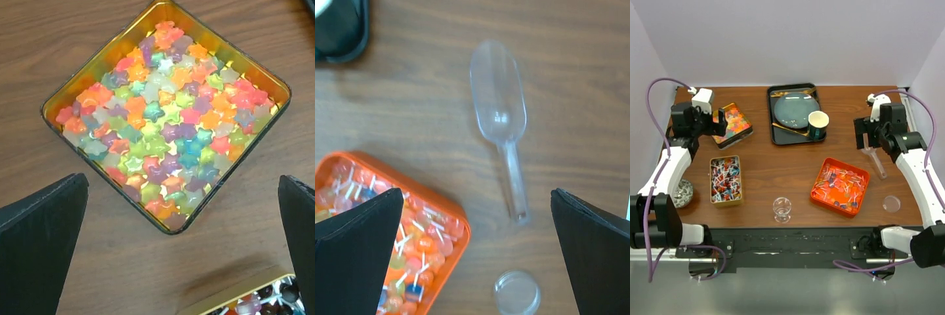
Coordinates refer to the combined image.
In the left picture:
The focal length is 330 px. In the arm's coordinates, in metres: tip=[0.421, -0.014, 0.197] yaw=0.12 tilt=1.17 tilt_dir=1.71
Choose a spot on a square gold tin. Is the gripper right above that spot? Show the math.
Square gold tin: pixel (102, 57)
Going straight down, the gripper lands at: (194, 208)
Gap right in the picture ≈ -0.091 m
Gap up in the picture ≈ 0.146 m
Picture right, in the arm's axes = (cos(yaw), sin(yaw)) = (cos(0.12), sin(0.12)) = (0.993, 0.120)
Picture up, in the arm's axes = (-sin(yaw), cos(yaw)) = (-0.120, 0.993)
Move = gap right × picture right + gap up × picture up = -0.091 × (0.993, 0.120) + 0.146 × (-0.120, 0.993) = (-0.108, 0.134) m
Goal = tip + move = (0.421, -0.014) + (-0.108, 0.134) = (0.313, 0.120) m
Distance to move = √((-0.108)² + 0.134²) = 0.172 m
Lined up (within 0.02 m)? 0.172 ≥ 0.02, so no
